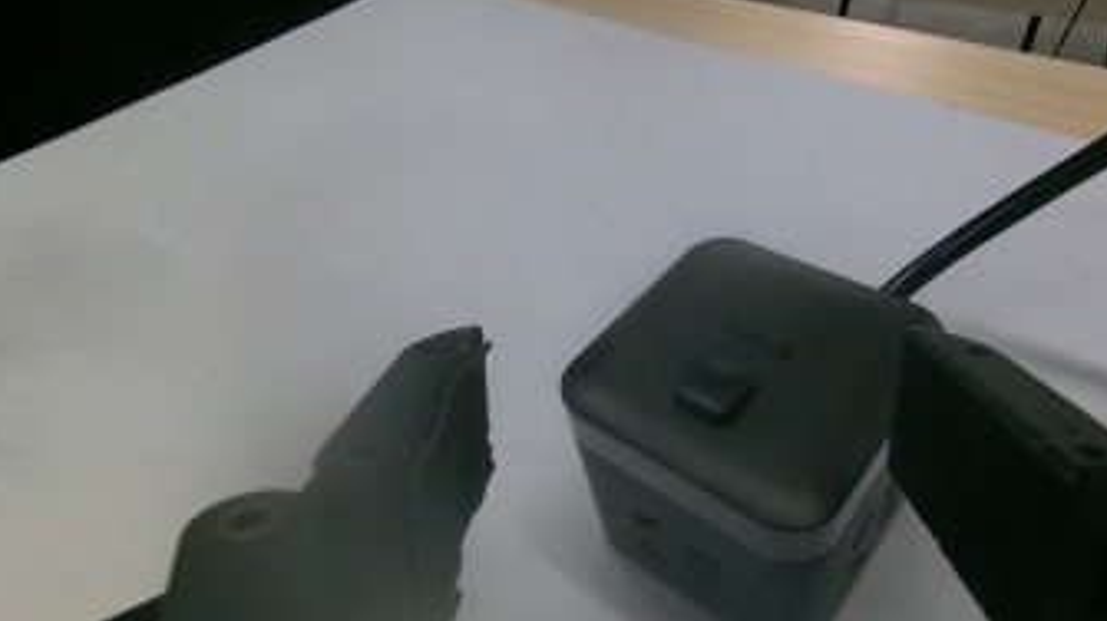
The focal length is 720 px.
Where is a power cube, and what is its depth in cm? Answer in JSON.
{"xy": [728, 434], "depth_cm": 12.8}
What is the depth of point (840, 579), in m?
0.144
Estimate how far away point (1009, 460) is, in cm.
7.4
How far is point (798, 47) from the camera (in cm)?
38.3
